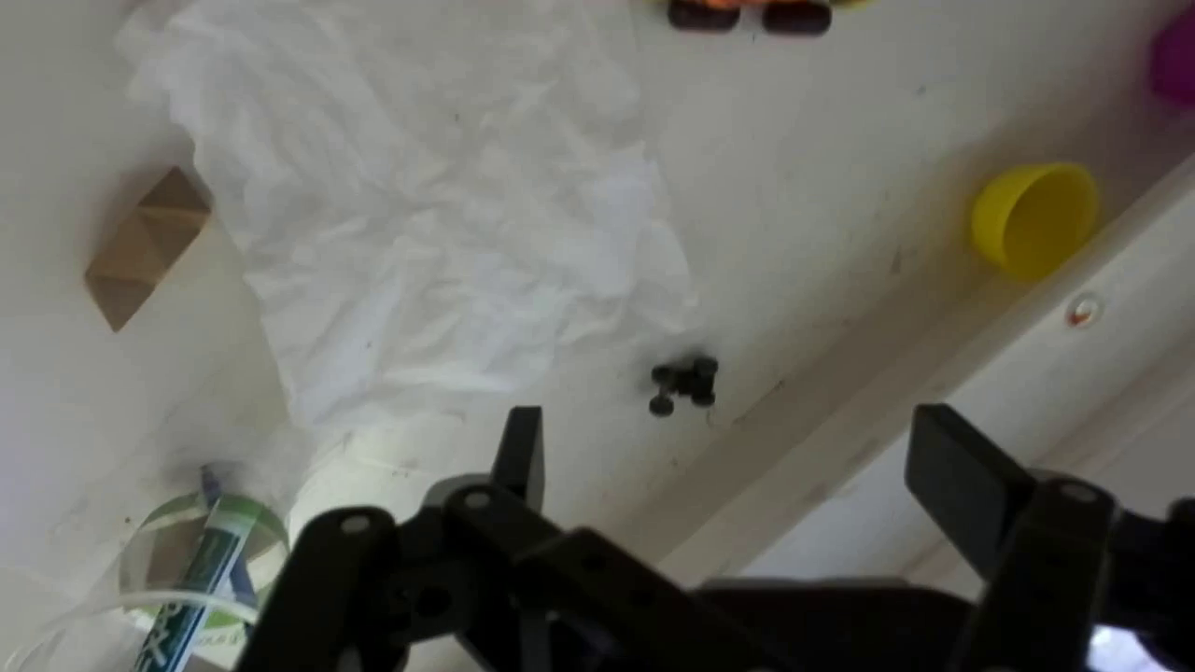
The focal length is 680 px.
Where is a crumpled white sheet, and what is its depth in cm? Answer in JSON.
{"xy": [448, 215], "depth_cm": 30.8}
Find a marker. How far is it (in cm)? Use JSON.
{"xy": [202, 569], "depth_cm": 30.8}
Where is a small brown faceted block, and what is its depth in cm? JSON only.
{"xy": [149, 248], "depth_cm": 26.6}
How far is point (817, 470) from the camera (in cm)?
41.0
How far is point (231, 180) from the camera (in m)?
0.28
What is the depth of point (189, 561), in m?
0.31
